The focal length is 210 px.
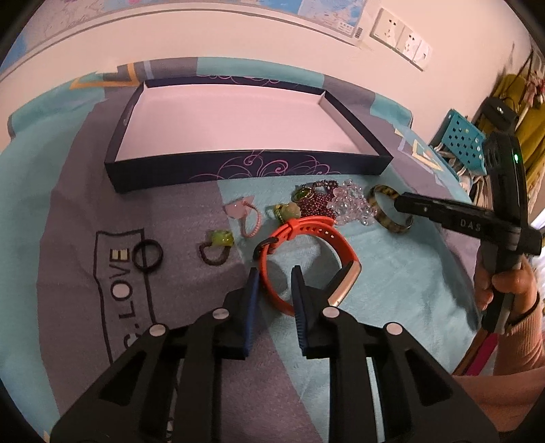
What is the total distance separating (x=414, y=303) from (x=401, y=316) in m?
0.023

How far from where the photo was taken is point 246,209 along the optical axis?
15.6 centimetres

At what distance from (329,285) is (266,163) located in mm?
108

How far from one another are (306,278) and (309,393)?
0.261 ft

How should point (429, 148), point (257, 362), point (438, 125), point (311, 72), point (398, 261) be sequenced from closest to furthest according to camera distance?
point (257, 362), point (398, 261), point (311, 72), point (429, 148), point (438, 125)

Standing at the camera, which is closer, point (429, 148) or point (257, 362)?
point (257, 362)

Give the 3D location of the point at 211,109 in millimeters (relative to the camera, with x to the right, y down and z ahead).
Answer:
(-80, -141, 231)

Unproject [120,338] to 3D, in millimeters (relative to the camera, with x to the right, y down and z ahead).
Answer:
(-89, 69, 82)

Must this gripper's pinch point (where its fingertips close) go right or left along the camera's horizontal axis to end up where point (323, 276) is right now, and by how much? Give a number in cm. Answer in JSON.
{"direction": "right", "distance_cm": 3.5}

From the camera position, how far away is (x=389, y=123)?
41.4cm

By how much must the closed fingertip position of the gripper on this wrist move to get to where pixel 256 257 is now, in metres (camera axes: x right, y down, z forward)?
(-0.011, -0.011, 0.001)

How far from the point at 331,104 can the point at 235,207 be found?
0.895ft

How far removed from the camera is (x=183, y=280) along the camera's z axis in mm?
116

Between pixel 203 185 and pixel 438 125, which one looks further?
pixel 438 125

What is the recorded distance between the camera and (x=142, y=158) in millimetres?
122

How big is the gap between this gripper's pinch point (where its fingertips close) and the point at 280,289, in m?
0.011

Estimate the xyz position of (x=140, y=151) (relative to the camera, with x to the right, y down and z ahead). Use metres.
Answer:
(-0.128, -0.066, 0.164)

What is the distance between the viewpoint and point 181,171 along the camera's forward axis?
146 mm

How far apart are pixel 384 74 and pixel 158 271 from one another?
60.6cm

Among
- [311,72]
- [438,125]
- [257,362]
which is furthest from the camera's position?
[438,125]

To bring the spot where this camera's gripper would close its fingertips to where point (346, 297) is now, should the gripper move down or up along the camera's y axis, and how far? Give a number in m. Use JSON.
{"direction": "down", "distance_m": 0.021}

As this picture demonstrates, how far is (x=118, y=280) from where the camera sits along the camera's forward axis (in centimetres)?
10.1

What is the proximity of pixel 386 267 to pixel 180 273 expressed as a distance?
164 mm

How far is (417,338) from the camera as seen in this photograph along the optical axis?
12.6cm

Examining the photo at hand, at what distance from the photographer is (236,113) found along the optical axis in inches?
9.36

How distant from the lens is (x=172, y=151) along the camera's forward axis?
6.83 inches
